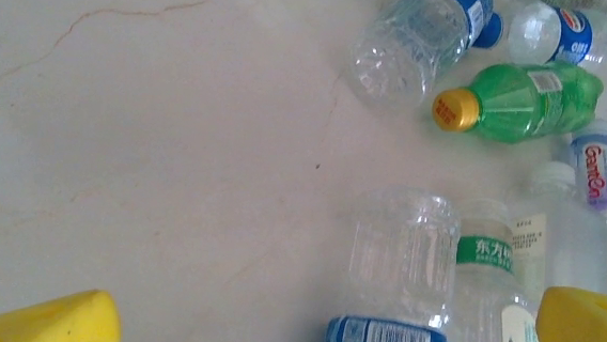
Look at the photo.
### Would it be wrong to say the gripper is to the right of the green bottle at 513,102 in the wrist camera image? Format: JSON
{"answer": "yes"}

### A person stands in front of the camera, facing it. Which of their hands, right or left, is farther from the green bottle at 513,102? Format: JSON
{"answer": "right"}

